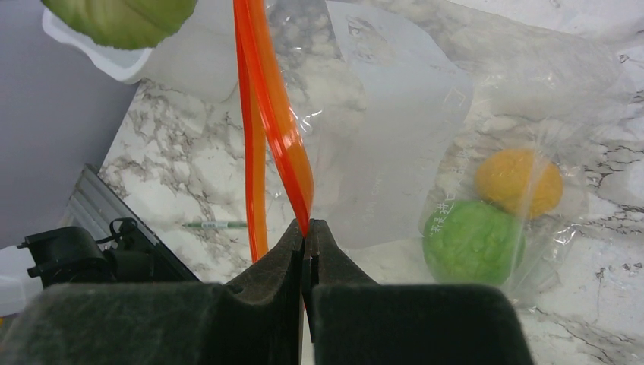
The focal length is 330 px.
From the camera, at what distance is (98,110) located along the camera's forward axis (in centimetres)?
61.1

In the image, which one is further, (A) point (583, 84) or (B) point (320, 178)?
(B) point (320, 178)

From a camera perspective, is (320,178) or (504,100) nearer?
(504,100)

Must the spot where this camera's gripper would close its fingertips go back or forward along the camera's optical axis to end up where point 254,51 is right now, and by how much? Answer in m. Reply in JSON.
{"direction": "back", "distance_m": 0.034}

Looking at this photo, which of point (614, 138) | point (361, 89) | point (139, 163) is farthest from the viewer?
point (139, 163)

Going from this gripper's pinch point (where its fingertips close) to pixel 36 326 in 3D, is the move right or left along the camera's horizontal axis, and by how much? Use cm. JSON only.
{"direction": "left", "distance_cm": 2.1}

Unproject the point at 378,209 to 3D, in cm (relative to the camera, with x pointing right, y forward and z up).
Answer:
(5.8, 35.2, -2.6)

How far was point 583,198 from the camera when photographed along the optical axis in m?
0.267

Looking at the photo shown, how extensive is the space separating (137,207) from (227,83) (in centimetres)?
26.3

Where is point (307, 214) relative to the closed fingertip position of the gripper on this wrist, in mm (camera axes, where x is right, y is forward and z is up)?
(1, -31, 8)

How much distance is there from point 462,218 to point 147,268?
1.409ft

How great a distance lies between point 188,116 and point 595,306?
0.541 metres

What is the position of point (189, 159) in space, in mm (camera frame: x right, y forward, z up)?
(-206, 501, 39)

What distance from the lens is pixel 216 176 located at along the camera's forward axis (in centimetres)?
46.6

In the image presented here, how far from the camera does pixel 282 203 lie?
0.406 m

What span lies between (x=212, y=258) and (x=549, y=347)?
38.2 centimetres

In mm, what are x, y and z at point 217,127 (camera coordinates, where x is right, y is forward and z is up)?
(-157, 484, 84)

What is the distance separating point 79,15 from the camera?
0.181 metres

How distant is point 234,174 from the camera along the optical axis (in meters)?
0.451

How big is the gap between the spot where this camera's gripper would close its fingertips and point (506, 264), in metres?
0.201

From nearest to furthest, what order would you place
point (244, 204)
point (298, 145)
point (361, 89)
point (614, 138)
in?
point (298, 145) < point (614, 138) < point (361, 89) < point (244, 204)

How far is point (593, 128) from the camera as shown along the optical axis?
10.69 inches

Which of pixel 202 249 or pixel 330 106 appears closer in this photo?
pixel 330 106

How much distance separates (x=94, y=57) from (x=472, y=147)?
0.443 m

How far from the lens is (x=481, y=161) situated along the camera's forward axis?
30.8 cm

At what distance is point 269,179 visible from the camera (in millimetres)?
421

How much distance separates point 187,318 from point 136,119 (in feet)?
2.153
